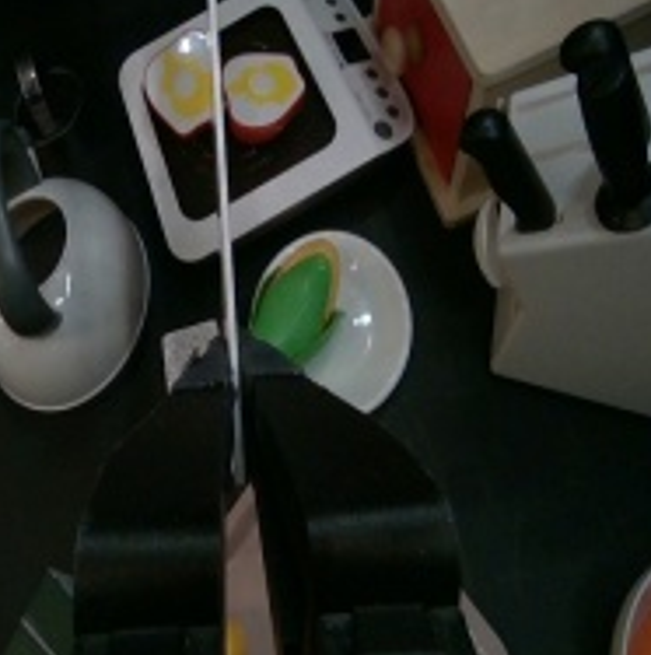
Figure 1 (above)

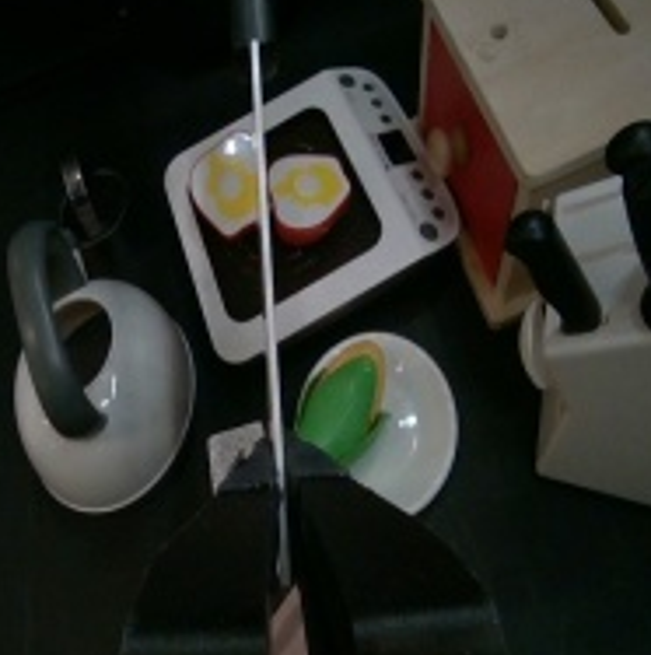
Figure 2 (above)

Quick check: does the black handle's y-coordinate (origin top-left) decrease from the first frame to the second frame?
no
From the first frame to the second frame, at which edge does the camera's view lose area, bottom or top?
bottom
